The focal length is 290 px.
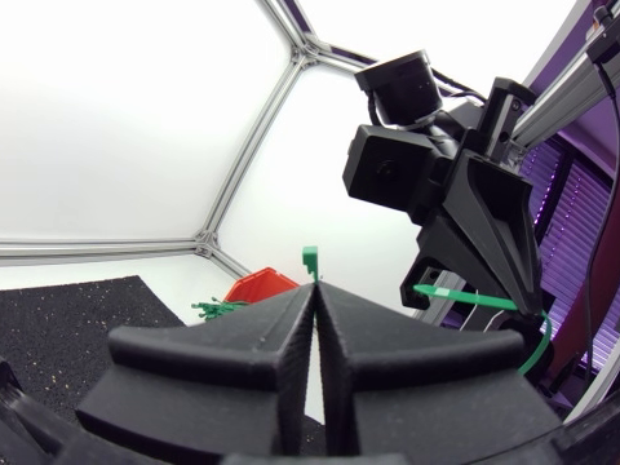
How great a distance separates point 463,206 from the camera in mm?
129

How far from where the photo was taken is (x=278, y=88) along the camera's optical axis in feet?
2.859

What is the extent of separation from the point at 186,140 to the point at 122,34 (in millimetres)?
348

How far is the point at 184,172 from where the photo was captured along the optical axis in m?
0.742

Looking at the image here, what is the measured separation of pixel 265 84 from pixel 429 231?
2.741ft

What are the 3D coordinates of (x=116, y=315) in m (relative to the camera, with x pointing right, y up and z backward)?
(-0.353, -0.159, -0.438)

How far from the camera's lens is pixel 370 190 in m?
0.178

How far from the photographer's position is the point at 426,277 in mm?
190

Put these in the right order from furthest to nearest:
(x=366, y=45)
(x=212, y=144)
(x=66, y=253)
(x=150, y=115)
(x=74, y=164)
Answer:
1. (x=212, y=144)
2. (x=366, y=45)
3. (x=150, y=115)
4. (x=66, y=253)
5. (x=74, y=164)

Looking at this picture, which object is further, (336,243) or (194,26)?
(336,243)

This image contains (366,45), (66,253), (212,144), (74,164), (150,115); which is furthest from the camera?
(212,144)

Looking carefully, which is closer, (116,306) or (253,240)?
(116,306)

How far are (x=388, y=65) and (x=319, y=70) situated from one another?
790 millimetres

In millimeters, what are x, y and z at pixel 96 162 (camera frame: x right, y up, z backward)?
(-445, 136, -477)

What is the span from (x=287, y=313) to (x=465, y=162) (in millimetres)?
115

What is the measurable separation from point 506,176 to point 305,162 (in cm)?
78.2

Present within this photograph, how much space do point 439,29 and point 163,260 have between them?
89.9 centimetres

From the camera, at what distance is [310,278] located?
87.5 centimetres

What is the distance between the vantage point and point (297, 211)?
887 millimetres

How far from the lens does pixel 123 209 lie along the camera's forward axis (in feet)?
2.017

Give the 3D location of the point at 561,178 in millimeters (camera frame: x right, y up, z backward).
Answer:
(2199, 418, -1832)

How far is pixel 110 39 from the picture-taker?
0.345 m

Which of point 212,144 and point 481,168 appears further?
point 212,144
